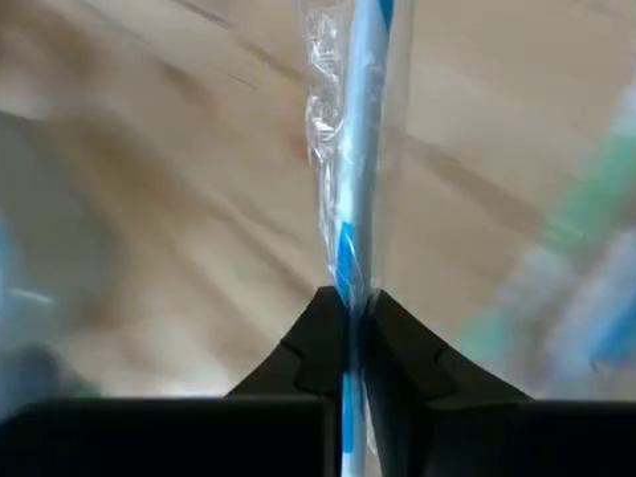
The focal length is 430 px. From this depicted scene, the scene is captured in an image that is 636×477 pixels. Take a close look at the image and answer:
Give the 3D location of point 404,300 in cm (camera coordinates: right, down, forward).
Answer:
(4.3, 3.1, 21.5)

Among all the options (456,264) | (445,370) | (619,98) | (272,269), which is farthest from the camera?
(272,269)

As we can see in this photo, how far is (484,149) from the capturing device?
19.3 centimetres

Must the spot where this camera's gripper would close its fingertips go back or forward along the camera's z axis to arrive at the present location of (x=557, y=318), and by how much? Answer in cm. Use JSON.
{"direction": "forward", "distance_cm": 7.3}

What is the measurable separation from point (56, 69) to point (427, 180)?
0.310 meters

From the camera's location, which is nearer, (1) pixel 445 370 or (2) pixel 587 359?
(1) pixel 445 370

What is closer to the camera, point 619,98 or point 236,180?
point 619,98

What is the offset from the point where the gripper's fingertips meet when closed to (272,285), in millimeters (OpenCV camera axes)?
(-36, 8, 143)

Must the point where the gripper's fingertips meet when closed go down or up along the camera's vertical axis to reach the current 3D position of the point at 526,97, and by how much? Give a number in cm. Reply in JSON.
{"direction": "up", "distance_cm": 8.1}

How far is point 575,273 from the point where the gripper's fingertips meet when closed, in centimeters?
12.0

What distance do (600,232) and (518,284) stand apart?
38mm

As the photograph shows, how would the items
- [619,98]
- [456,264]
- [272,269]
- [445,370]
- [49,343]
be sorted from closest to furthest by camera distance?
[445,370], [619,98], [456,264], [272,269], [49,343]

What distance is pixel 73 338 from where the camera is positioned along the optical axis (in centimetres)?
35.1

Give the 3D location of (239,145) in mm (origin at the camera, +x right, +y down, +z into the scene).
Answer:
(-47, -56, 257)

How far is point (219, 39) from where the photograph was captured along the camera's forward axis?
0.259 metres

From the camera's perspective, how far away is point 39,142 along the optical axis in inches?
13.86

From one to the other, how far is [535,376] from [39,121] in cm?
40.0

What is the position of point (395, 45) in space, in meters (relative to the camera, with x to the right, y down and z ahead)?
(0.038, -0.094, 0.208)

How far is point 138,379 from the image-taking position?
0.316 metres

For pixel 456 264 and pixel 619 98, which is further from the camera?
pixel 456 264

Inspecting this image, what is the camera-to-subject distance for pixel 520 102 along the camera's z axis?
0.185m

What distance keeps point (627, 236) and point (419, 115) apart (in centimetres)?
10.1

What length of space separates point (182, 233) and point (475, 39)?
8.04 inches

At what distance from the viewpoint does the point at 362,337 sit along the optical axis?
8.8 centimetres

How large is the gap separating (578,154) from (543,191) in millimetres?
19

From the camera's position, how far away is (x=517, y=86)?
185mm

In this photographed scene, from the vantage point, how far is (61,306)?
35.3 centimetres
